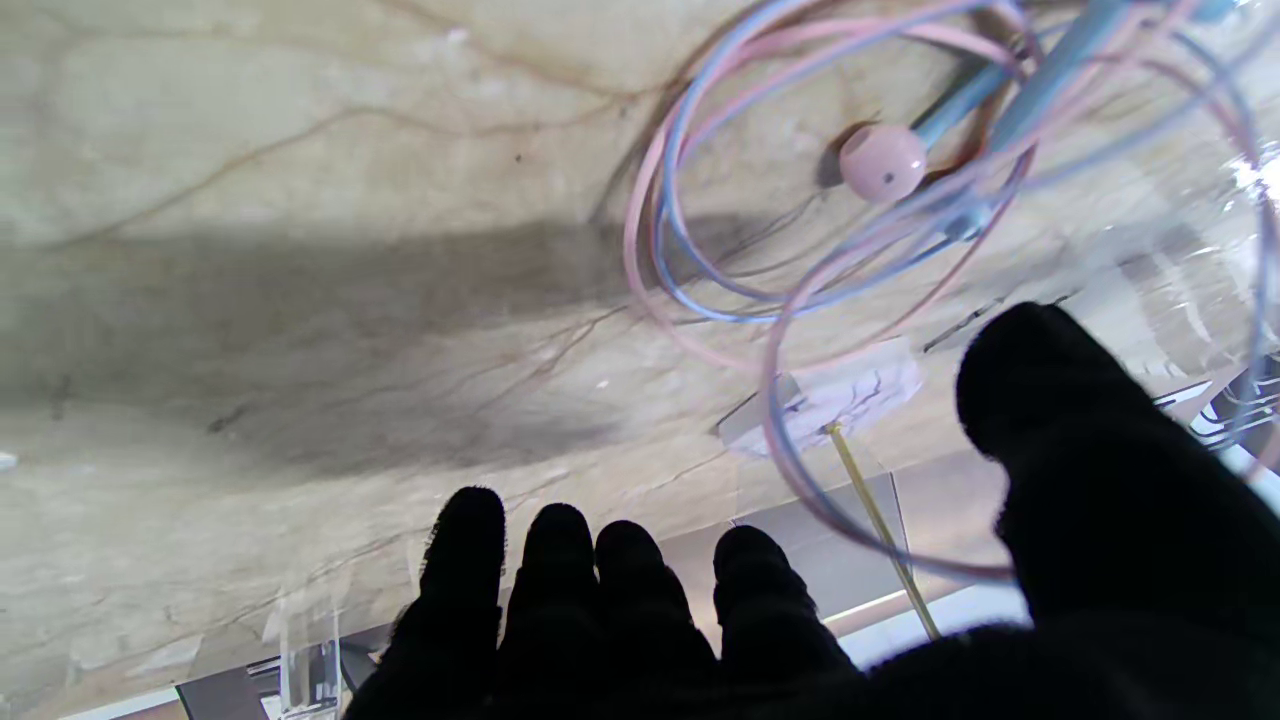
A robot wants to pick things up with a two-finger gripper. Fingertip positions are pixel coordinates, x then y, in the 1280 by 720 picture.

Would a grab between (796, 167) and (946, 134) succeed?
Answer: Yes

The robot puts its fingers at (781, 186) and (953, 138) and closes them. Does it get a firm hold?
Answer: Yes

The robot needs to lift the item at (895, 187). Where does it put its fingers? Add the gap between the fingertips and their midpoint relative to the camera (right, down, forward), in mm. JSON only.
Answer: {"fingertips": [[798, 209], [963, 84]], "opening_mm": 38, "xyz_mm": [49, -44, 114]}

